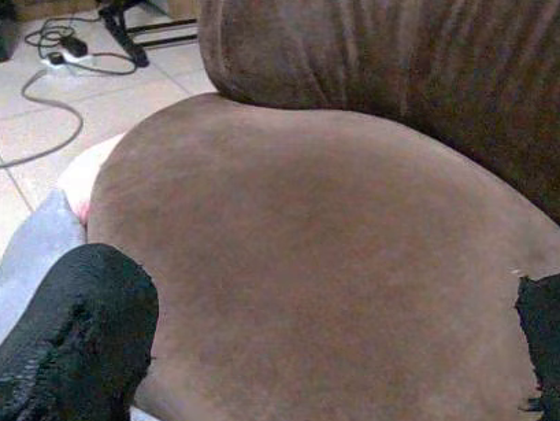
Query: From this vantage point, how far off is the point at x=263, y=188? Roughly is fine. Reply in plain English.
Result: The depth of the point at x=263, y=188 is 63 centimeters.
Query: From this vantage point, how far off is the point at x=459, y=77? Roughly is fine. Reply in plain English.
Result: The depth of the point at x=459, y=77 is 75 centimeters.
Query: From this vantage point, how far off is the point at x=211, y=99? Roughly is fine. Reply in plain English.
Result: The depth of the point at x=211, y=99 is 87 centimeters.
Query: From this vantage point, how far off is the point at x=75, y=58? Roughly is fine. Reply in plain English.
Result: The depth of the point at x=75, y=58 is 179 centimeters.
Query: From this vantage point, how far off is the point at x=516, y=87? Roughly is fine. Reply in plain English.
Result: The depth of the point at x=516, y=87 is 69 centimeters.
